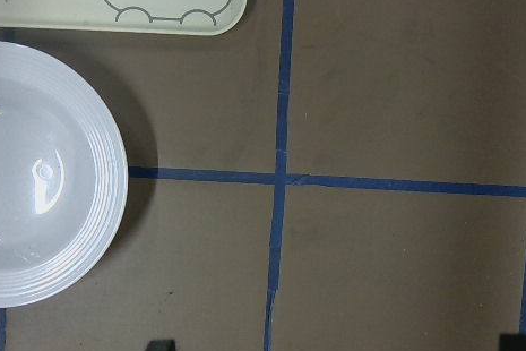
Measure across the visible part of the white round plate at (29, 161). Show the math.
Physical size ≈ 21.9 cm
Edges: (29, 48), (29, 302)
Size in pixels = 302 − 48 = 254 px
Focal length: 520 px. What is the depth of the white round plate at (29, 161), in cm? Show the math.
Distance from the camera = focal length × physical size / size in pixels = 520 × 21.9 / 254 = 44.8 cm
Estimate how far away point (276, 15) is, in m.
0.468
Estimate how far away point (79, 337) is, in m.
0.481
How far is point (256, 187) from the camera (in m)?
0.477
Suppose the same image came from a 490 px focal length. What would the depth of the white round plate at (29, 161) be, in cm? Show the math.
Distance from the camera = focal length × physical size / size in pixels = 490 × 21.9 / 254 = 42.2 cm
